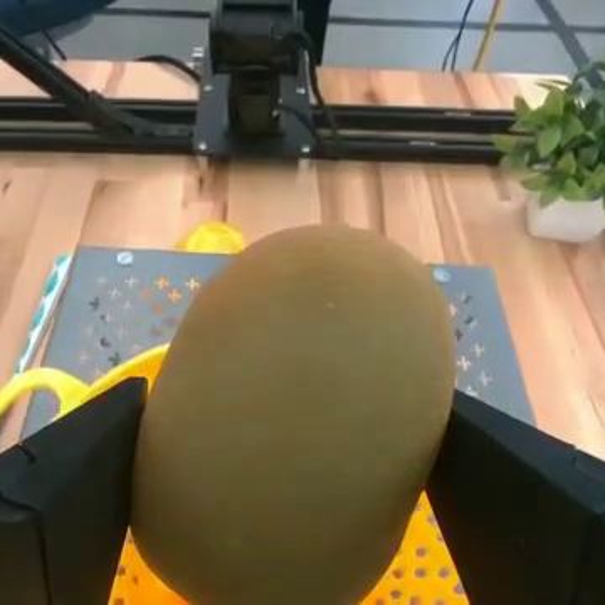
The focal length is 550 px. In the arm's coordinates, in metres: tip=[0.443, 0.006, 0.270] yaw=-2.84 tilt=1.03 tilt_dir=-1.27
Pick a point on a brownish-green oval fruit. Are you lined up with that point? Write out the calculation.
Brownish-green oval fruit: at (299, 405)
Spot straight below the gripper: (290, 398)
Gap right in the picture ≈ -0.002 m
Gap up in the picture ≈ -0.015 m
Picture right, in the arm's axes = (cos(yaw), sin(yaw)) = (cos(-2.84), sin(-2.84)) = (-0.955, -0.297)
Picture up, in the arm's axes = (-sin(yaw), cos(yaw)) = (0.297, -0.955)
Move = gap right × picture right + gap up × picture up = -0.002 × (-0.955, -0.297) + (-0.015) × (0.297, -0.955) = (-0.003, 0.015) m
New position = tip + move = (0.443, 0.006) + (-0.003, 0.015) = (0.440, 0.021) m
Distance to move = √((-0.003)² + 0.015²) = 0.015 m
Lined up (within 0.02 m)? 0.015 < 0.02, so yes
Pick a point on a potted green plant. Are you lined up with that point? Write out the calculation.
Potted green plant: at (587, 148)
Spot straight below the gripper: (290, 398)
Gap right in the picture ≈ 0.267 m
Gap up in the picture ≈ 0.315 m
Picture right, in the arm's axes = (cos(yaw), sin(yaw)) = (cos(-2.84), sin(-2.84)) = (-0.955, -0.297)
Picture up, in the arm's axes = (-sin(yaw), cos(yaw)) = (0.297, -0.955)
Move = gap right × picture right + gap up × picture up = 0.267 × (-0.955, -0.297) + 0.315 × (0.297, -0.955) = (-0.161, -0.380) m
New position = tip + move = (0.443, 0.006) + (-0.161, -0.380) = (0.282, -0.374) m
Distance to move = √((-0.161)² + (-0.380)²) = 0.413 m
Lined up (within 0.02 m)? 0.413 ≥ 0.02, so no
